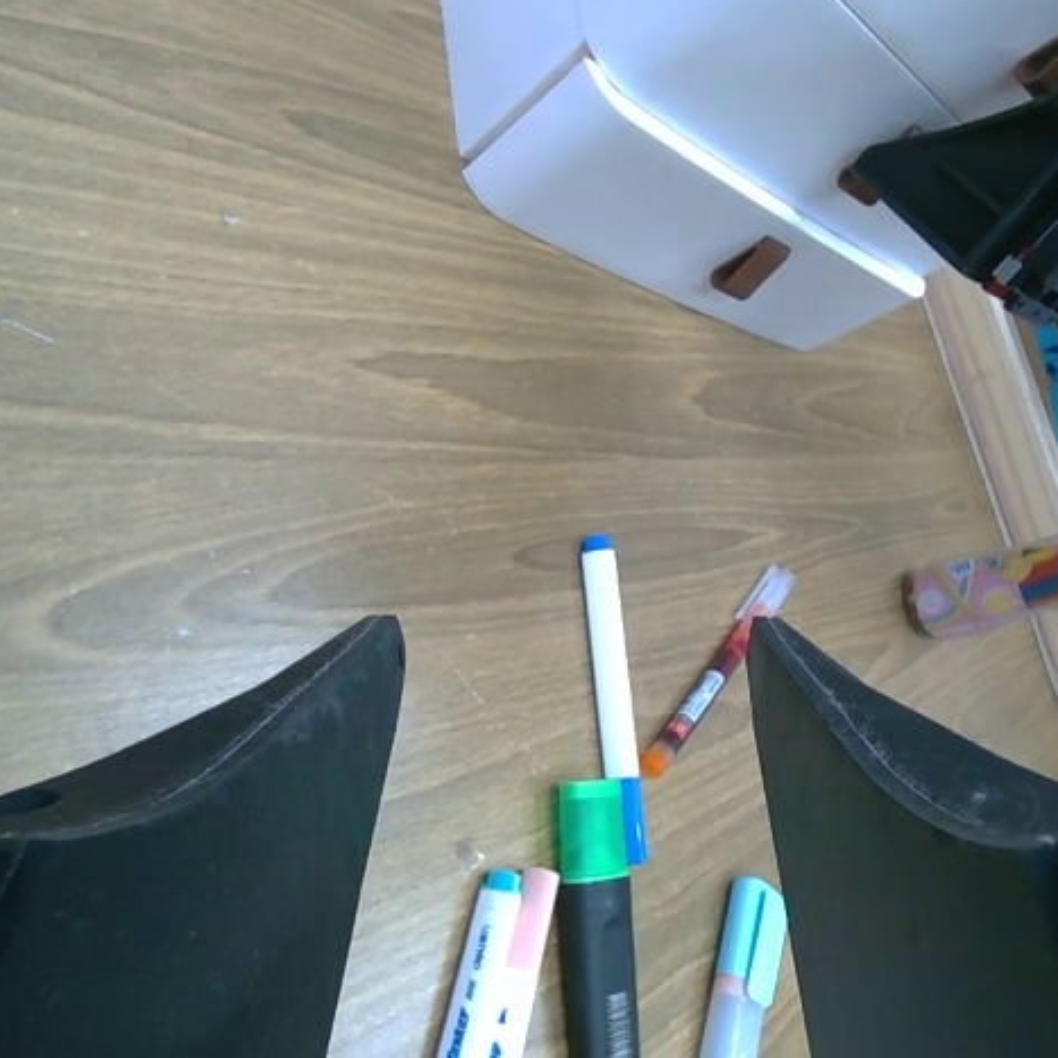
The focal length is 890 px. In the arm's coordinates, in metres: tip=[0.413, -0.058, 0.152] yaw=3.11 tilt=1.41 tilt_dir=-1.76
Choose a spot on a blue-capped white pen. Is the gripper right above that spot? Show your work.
Blue-capped white pen: pixel (753, 939)
Going straight down, the gripper lands at: (239, 762)
Gap right in the image ≈ 0.203 m
Gap up in the image ≈ -0.038 m
Image right, in the arm's axes = (cos(yaw), sin(yaw)) = (cos(3.11), sin(3.11)) = (-1.000, 0.032)
Image up, in the arm's axes = (-sin(yaw), cos(yaw)) = (-0.032, -1.000)
Move = gap right · image right + gap up · image up = 0.203 · (-1.000, 0.032) + (-0.038) · (-0.032, -1.000) = (-0.202, 0.044) m
New position = tip + move = (0.413, -0.058) + (-0.202, 0.044) = (0.211, -0.014) m
Length of the move = √((-0.202)² + 0.044²) = 0.207 m
Lined up (within 0.02 m)? 0.207 ≥ 0.02, so no
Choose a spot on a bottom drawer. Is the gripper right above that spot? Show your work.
Bottom drawer: pixel (592, 175)
Going straight down, the gripper lands at: (239, 762)
Gap right in the image ≈ 0.076 m
Gap up in the image ≈ 0.240 m
Image right, in the arm's axes = (cos(yaw), sin(yaw)) = (cos(3.11), sin(3.11)) = (-1.000, 0.032)
Image up, in the arm's axes = (-sin(yaw), cos(yaw)) = (-0.032, -1.000)
Move = gap right · image right + gap up · image up = 0.076 · (-1.000, 0.032) + 0.240 · (-0.032, -1.000) = (-0.084, -0.238) m
New position = tip + move = (0.413, -0.058) + (-0.084, -0.238) = (0.329, -0.296) m
Length of the move = √((-0.084)² + (-0.238)²) = 0.252 m
Lined up (within 0.02 m)? 0.252 ≥ 0.02, so no
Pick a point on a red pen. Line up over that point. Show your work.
Red pen: pixel (769, 594)
Going straight down, the gripper lands at: (239, 762)
Gap right in the image ≈ 0.235 m
Gap up in the image ≈ 0.114 m
Image right, in the arm's axes = (cos(yaw), sin(yaw)) = (cos(3.11), sin(3.11)) = (-1.000, 0.032)
Image up, in the arm's axes = (-sin(yaw), cos(yaw)) = (-0.032, -1.000)
Move = gap right · image right + gap up · image up = 0.235 · (-1.000, 0.032) + 0.114 · (-0.032, -1.000) = (-0.239, -0.106) m
New position = tip + move = (0.413, -0.058) + (-0.239, -0.106) = (0.174, -0.164) m
Length of the move = √((-0.239)² + (-0.106)²) = 0.261 m
Lined up before moving (within 0.02 m)? 0.261 ≥ 0.02, so no
